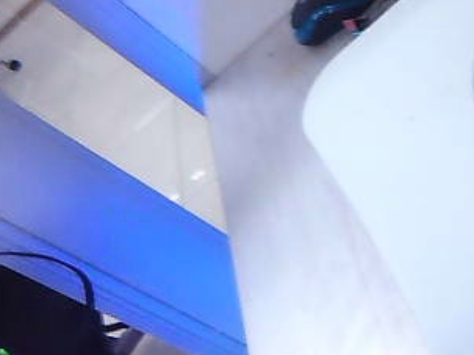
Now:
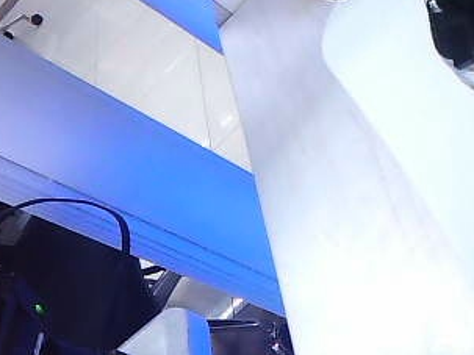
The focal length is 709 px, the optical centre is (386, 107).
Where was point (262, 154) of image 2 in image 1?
[238, 216]
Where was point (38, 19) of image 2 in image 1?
[16, 65]
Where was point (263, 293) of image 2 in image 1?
out of view
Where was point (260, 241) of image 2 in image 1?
[227, 302]
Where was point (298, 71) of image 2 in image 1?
[276, 137]
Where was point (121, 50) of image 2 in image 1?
[97, 100]
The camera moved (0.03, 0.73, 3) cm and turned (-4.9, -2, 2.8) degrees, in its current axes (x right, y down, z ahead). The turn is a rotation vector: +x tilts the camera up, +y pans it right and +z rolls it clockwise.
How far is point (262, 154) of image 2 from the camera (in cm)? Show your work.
Same point in image 1: (238, 216)
Lens distortion: small
Corrected for the turn = (238, 216) rotated by (4.9, 2, -2.8) degrees = (269, 160)
Disparity in x = 269 - 262 = 7 px, too small to triangulate
Depth ≈ 58.5 cm
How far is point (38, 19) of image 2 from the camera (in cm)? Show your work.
Same point in image 1: (16, 65)
Lens distortion: small
Corrected for the turn = (16, 65) rotated by (4.9, 2, -2.8) degrees = (41, 22)
Disparity in x = 41 - 38 = 3 px, too small to triangulate
Depth ≈ 417.2 cm
